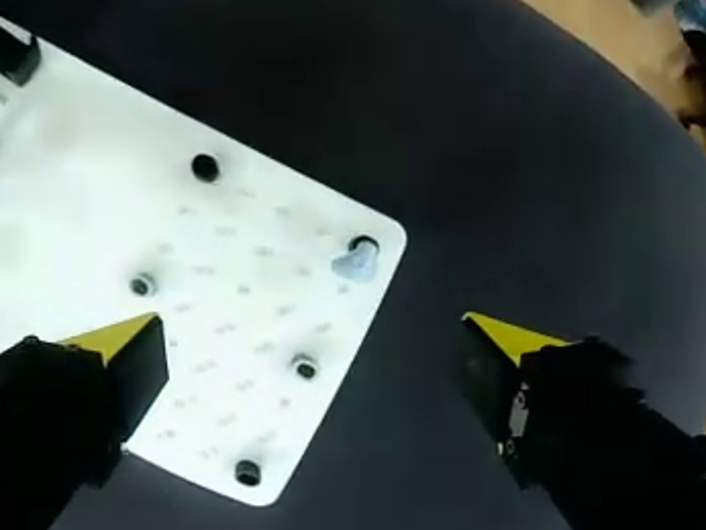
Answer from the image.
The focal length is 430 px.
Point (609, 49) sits 46.4 inches from the camera.
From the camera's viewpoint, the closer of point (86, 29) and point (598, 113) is point (86, 29).
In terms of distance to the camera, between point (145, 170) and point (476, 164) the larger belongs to point (476, 164).
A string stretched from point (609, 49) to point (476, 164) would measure 56.2 inches.
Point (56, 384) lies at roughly 2.4 inches from the camera.
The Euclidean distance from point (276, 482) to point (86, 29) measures 10.1 inches.
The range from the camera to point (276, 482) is 7.6 inches.
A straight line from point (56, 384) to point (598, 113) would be 12.4 inches long.
